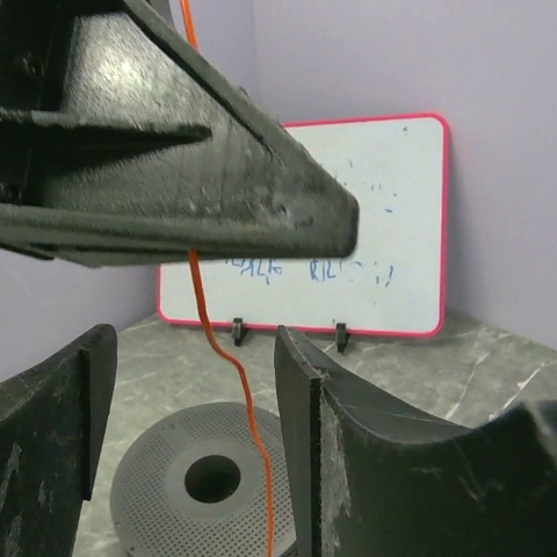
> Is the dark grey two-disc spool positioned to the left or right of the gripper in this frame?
Left.
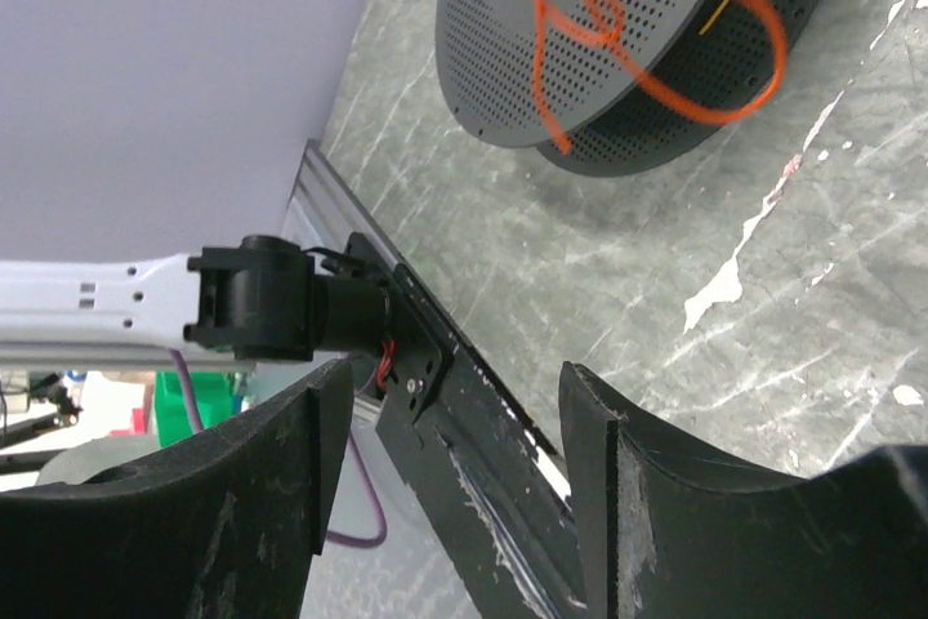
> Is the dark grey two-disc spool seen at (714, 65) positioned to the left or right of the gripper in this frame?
Right.
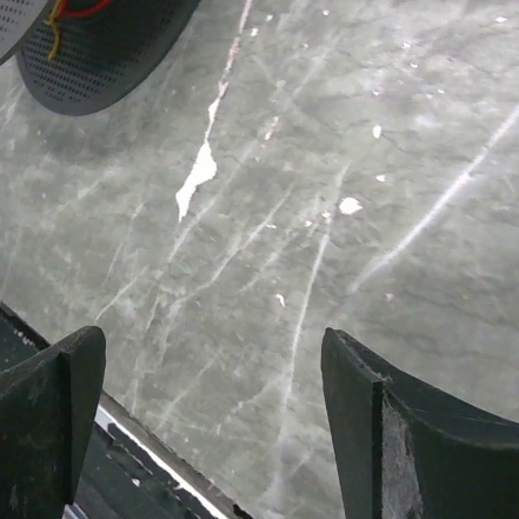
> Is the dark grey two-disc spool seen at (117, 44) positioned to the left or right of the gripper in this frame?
Left.
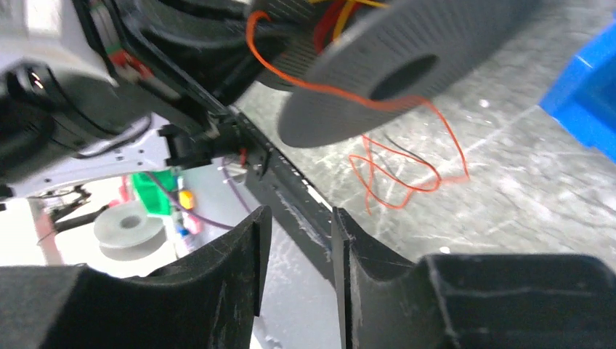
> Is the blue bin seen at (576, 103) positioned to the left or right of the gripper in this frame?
Right.
